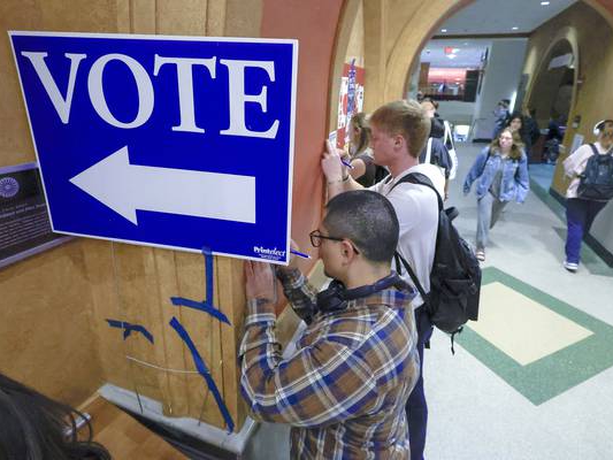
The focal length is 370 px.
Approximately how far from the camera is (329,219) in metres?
1.07

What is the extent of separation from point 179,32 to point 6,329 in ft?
3.15

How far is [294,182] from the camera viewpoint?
4.79ft

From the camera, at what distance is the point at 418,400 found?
1.81 meters

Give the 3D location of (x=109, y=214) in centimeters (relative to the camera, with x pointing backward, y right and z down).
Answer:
(-109, -57, -5)

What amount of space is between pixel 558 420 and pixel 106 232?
2.76 metres

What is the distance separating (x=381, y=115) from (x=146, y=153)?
1.18m

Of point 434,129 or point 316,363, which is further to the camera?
point 434,129

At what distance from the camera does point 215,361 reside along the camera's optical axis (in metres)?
1.21

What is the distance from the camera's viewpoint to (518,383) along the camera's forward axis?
2620 mm

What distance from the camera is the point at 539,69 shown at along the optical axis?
10510mm

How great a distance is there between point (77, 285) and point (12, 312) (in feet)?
0.71

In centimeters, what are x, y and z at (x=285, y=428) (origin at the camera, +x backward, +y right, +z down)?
(-178, -10, 94)

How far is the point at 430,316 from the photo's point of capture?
1852 millimetres

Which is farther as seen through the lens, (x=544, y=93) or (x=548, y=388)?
(x=544, y=93)

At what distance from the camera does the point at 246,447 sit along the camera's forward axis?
134 centimetres

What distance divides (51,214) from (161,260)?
0.35 metres

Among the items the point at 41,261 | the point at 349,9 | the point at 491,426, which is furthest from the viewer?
the point at 491,426

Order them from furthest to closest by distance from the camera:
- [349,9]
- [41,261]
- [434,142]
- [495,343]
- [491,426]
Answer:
1. [434,142]
2. [495,343]
3. [491,426]
4. [349,9]
5. [41,261]

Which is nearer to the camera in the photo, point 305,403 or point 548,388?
point 305,403

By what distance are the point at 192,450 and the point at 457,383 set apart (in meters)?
1.97

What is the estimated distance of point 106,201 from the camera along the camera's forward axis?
1073mm

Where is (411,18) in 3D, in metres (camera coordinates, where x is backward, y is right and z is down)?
(-4.84, 1.35, -2.73)
